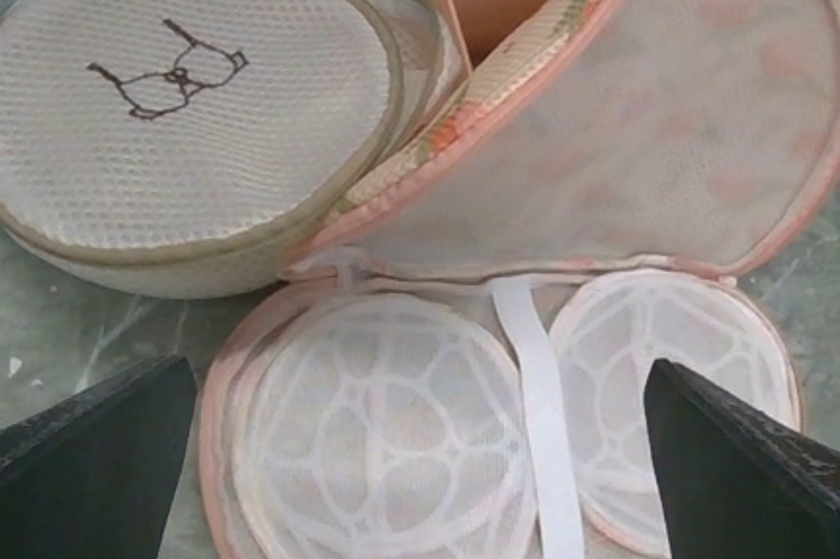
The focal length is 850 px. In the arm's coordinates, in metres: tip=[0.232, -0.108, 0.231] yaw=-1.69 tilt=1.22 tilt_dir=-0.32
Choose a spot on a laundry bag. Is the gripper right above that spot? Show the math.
Laundry bag: pixel (196, 81)
Where the gripper would land: (172, 450)
Error right in the picture ≈ -0.016 m, after correcting for the viewing angle (in raw pixels, the point is right of the landing spot)
Error up in the picture ≈ 0.133 m
Picture right, in the arm's axes = (cos(yaw), sin(yaw)) = (cos(-1.69), sin(-1.69)) = (-0.119, -0.993)
Picture up, in the arm's axes = (-sin(yaw), cos(yaw)) = (0.993, -0.119)
Move = error right × picture right + error up × picture up = -0.016 × (-0.119, -0.993) + 0.133 × (0.993, -0.119) = (0.134, 0.000) m
Goal = tip + move = (0.232, -0.108) + (0.134, 0.000) = (0.366, -0.108) m
Length of the move = √(0.134² + 0.000²) = 0.134 m
Lined up (within 0.02 m)? 0.134 ≥ 0.02, so no
